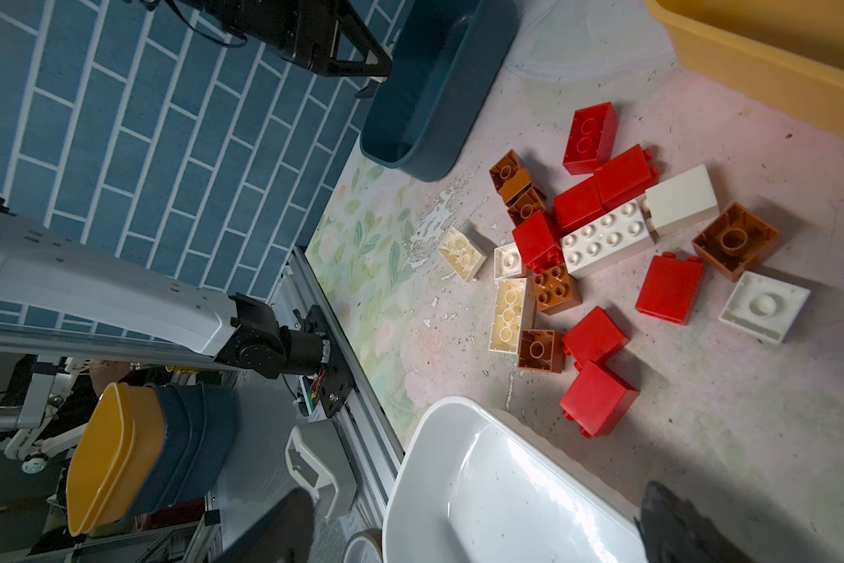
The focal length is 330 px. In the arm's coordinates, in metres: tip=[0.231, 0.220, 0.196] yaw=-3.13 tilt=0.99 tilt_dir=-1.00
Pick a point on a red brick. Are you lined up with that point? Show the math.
Red brick: at (597, 400)
Where the gripper would land if it went straight down: (637, 457)
Offset right in the picture ≈ -0.013 m
Offset up in the picture ≈ 0.035 m
Picture right, in the arm's axes = (cos(yaw), sin(yaw)) = (cos(-3.13), sin(-3.13)) = (-1.000, -0.012)
Picture up, in the arm's axes = (-sin(yaw), cos(yaw)) = (0.012, -1.000)
Move = offset right * picture right + offset up * picture up = -0.013 * (-1.000, -0.012) + 0.035 * (0.012, -1.000) = (0.013, -0.035) m
Goal = tip + move = (0.231, 0.220) + (0.013, -0.035) = (0.244, 0.185) m
Length of the move = sqrt(0.013^2 + (-0.035)^2) = 0.037 m
Lined up (within 0.02 m)? 0.037 >= 0.02, so no
